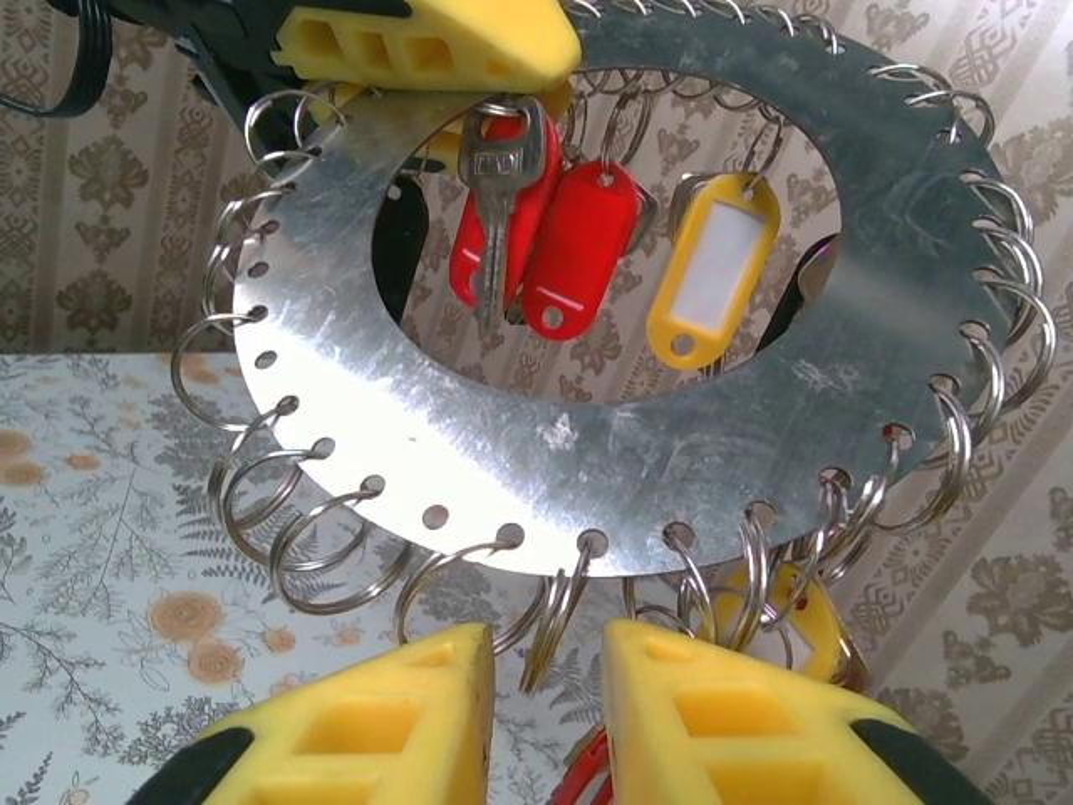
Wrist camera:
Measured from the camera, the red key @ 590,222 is 0.16 metres away.
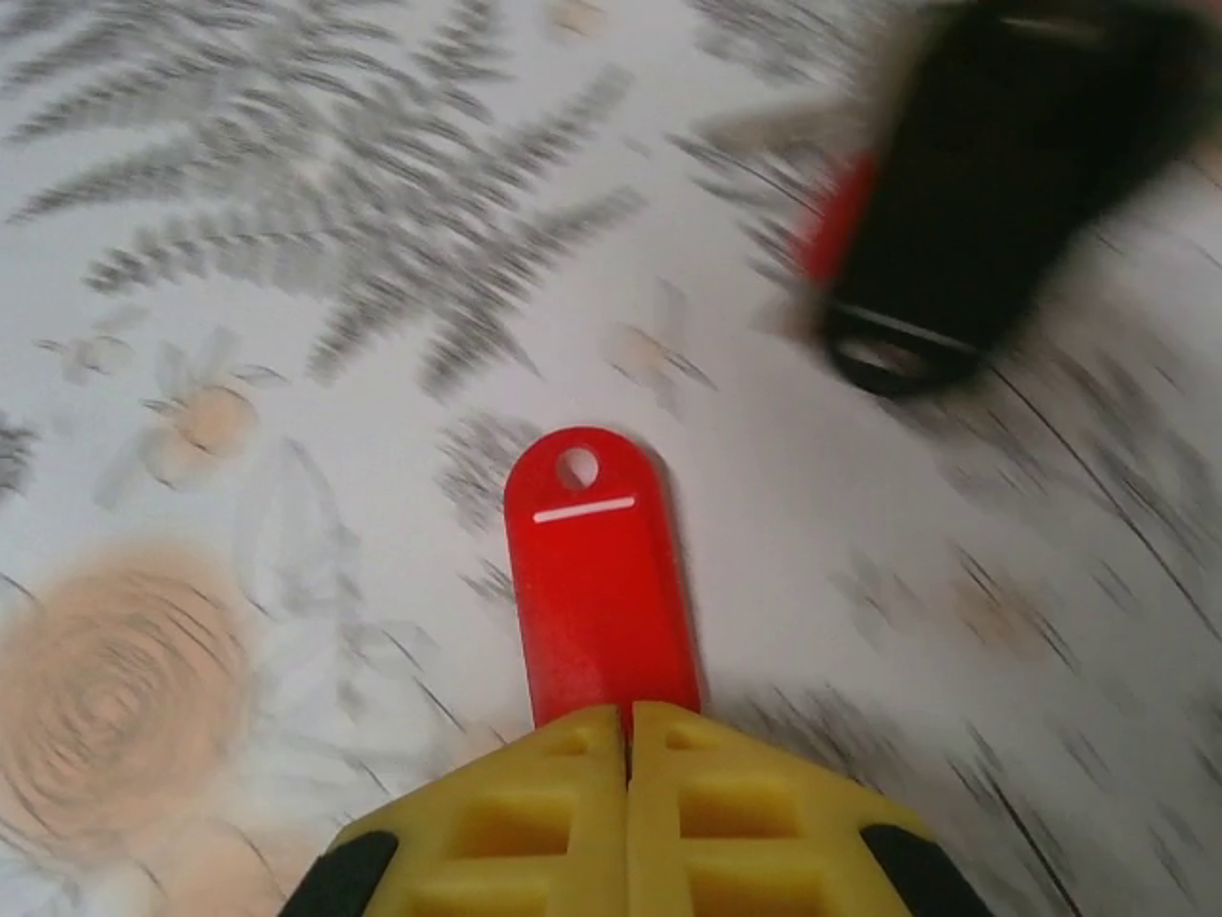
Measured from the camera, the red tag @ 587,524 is 0.10 metres away.
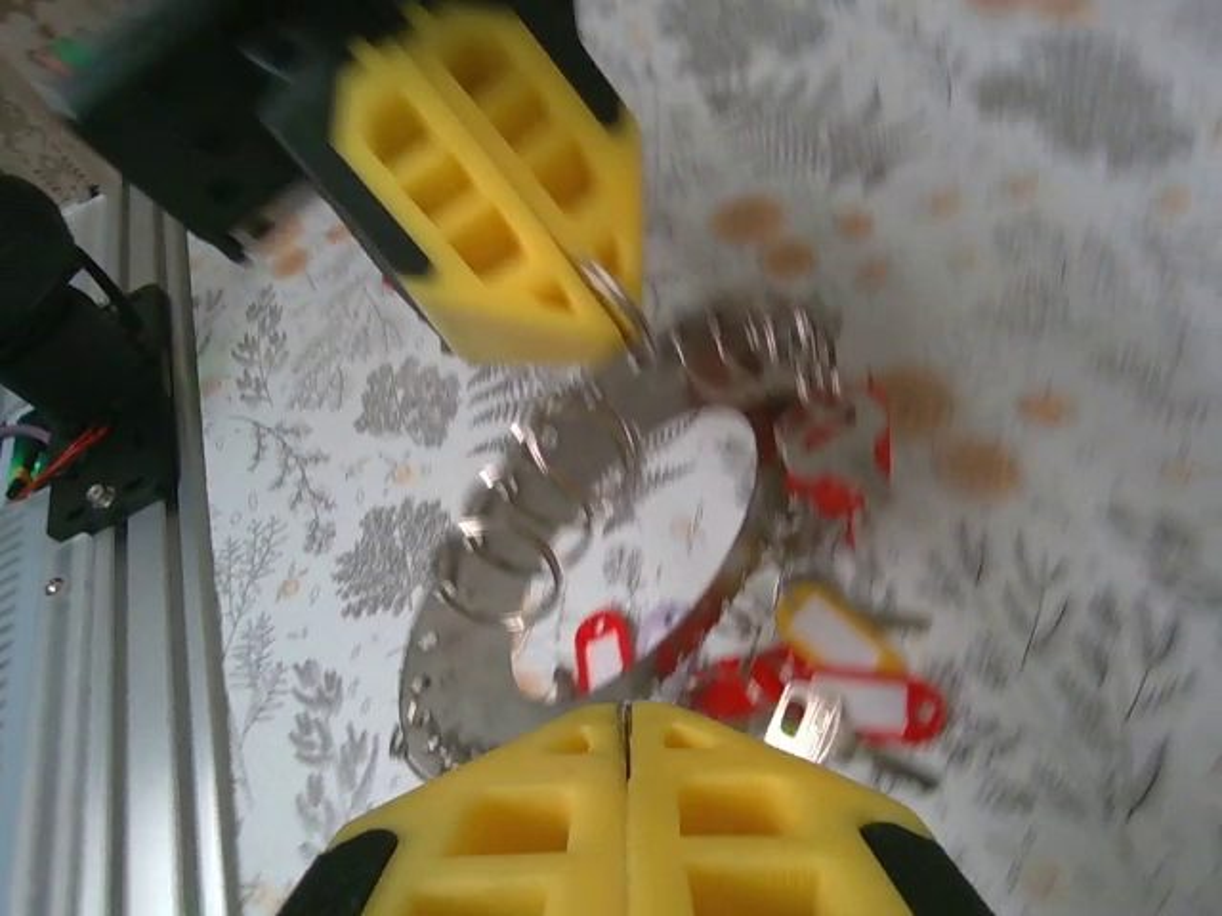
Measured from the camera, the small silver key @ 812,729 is 0.24 metres away.
